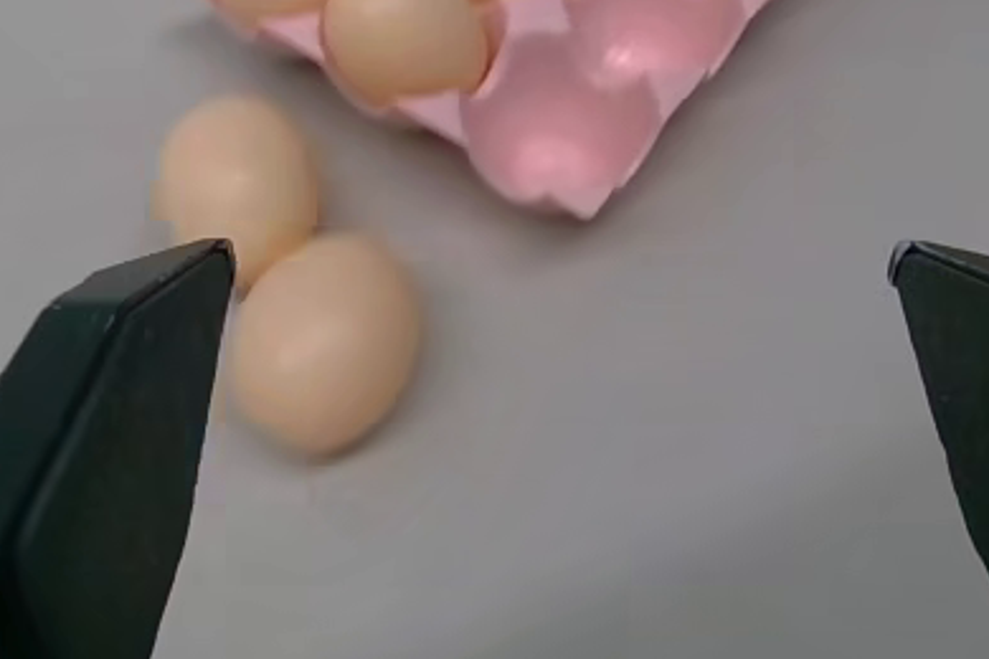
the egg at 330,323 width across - 37 mm
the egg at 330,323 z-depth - 193 mm
